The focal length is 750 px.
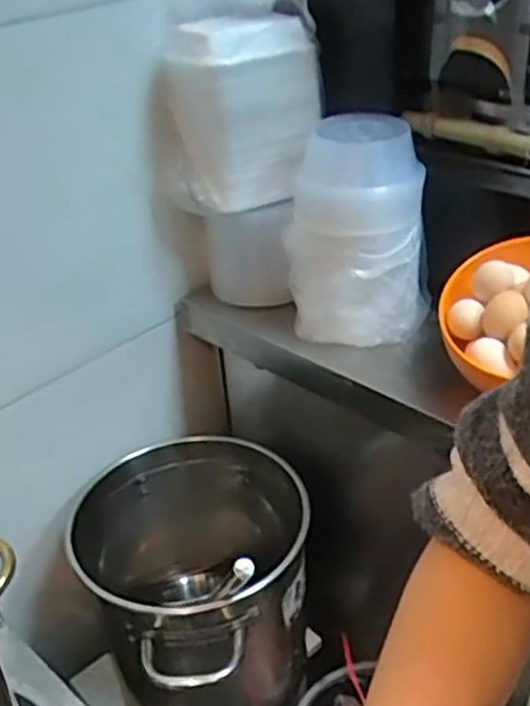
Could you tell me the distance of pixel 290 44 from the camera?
926mm

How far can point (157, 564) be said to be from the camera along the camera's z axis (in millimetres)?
1187

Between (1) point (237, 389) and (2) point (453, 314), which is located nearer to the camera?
(2) point (453, 314)

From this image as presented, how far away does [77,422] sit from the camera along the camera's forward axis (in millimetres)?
1092

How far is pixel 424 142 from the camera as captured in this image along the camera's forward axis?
93.3 cm

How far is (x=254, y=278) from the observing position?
100.9 centimetres

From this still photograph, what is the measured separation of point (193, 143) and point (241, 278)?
178 millimetres

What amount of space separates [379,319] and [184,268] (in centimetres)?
29.0

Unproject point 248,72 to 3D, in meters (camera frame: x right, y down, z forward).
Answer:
(-0.018, -0.319, 0.877)

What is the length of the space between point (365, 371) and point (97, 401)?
0.41 metres

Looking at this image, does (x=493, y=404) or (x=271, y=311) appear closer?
(x=493, y=404)

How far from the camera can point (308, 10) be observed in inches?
37.18

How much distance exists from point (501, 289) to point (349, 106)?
31.6 centimetres

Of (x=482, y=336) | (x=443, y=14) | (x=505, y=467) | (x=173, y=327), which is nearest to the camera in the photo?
(x=505, y=467)

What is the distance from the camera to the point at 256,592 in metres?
0.85

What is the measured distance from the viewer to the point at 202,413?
3.817 feet

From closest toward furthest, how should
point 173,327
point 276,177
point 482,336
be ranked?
point 482,336 < point 276,177 < point 173,327

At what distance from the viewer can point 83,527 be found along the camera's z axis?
109.3cm

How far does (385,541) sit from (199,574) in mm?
315

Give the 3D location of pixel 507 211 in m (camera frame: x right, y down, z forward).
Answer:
(0.327, -0.191, 1.017)

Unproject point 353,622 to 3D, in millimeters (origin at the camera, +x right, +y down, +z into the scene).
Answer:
(154, 470, 1286)

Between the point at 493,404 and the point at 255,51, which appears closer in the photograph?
the point at 493,404

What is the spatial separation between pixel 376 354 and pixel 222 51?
1.259 ft
